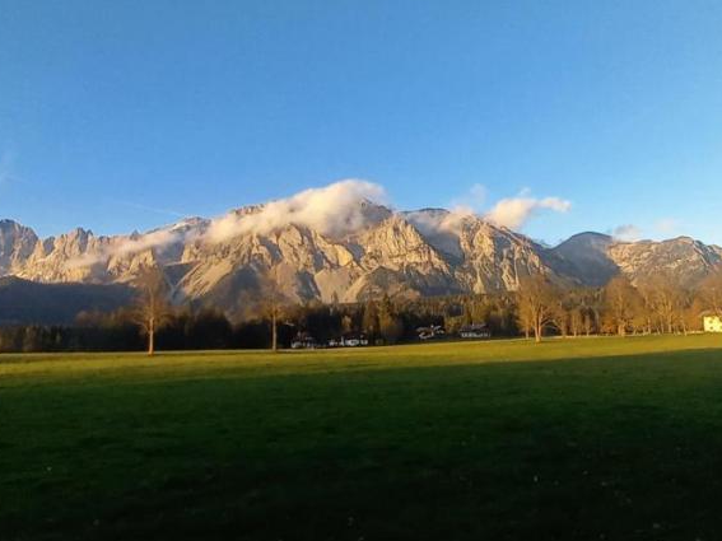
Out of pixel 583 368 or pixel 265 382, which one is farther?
pixel 583 368

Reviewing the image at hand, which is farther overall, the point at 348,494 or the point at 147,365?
the point at 147,365

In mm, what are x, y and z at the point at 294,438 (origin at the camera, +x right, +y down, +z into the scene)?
(-1753, 4455, 18745)

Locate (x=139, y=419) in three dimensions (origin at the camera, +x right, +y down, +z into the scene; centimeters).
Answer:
(-734, 493, 2347)

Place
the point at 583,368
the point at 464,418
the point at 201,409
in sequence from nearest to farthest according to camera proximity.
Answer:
the point at 464,418 → the point at 201,409 → the point at 583,368

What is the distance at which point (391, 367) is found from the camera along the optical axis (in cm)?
5163

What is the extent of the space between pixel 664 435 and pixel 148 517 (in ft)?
42.4

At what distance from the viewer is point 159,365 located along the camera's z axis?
58962mm

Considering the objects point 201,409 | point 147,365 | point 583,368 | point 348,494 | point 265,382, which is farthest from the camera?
point 147,365

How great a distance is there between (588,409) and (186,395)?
17597 mm

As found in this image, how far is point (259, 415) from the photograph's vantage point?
2388 cm

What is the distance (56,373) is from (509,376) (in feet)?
103

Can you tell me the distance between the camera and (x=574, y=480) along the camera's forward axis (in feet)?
43.5

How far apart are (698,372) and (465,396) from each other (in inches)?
722

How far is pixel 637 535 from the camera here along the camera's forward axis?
32.4 feet

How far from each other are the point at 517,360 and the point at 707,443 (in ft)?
137

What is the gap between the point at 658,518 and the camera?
34.8ft

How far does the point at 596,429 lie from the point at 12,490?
14239 millimetres

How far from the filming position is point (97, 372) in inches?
2003

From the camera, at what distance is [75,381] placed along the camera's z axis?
42206 millimetres

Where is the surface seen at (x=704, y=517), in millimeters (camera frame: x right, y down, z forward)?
(5238, 3757, 10662)

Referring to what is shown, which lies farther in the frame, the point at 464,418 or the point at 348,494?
the point at 464,418

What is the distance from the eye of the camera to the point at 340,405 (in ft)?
86.2
